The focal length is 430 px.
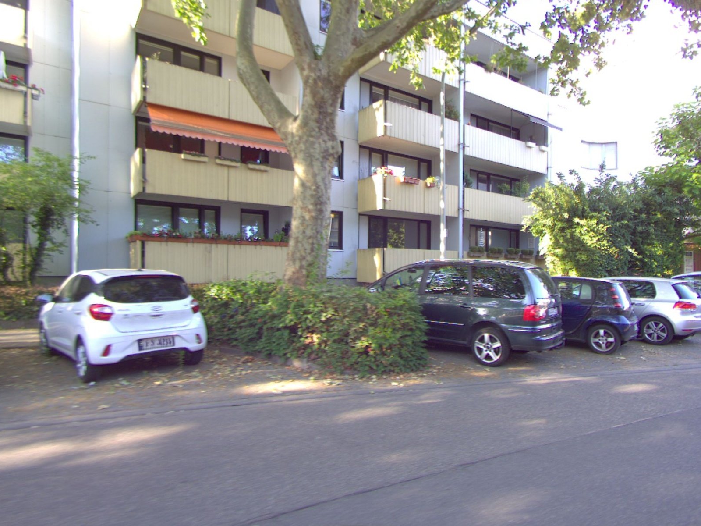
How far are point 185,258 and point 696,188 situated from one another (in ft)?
65.7

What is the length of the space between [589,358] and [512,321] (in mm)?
2328

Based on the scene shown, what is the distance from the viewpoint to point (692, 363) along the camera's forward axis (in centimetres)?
777

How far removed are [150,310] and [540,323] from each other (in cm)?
606

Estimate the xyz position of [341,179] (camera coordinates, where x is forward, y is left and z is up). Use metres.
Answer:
(17.63, 0.39, 3.25)

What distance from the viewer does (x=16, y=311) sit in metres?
10.1

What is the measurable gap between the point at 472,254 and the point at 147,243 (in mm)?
13130

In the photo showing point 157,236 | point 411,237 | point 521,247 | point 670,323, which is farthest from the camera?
point 521,247

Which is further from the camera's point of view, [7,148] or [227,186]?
[7,148]

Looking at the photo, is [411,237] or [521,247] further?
[521,247]

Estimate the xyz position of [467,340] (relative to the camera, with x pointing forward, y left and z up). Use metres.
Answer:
(7.65, -2.08, -1.33)

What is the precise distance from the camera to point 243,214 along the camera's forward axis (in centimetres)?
1738

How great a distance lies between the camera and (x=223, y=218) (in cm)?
1671

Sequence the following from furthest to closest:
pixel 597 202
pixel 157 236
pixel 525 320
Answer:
pixel 597 202
pixel 157 236
pixel 525 320

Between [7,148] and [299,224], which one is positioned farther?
[7,148]

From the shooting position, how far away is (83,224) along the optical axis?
13046 mm

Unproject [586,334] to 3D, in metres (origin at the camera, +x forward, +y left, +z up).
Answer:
(8.68, -4.80, -1.39)

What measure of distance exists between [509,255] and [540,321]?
14.5 metres

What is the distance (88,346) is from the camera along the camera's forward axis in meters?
5.71

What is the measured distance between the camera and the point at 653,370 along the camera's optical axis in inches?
287

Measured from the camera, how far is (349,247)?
17866mm

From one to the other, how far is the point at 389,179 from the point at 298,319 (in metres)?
11.1

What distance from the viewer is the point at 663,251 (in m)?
17.5
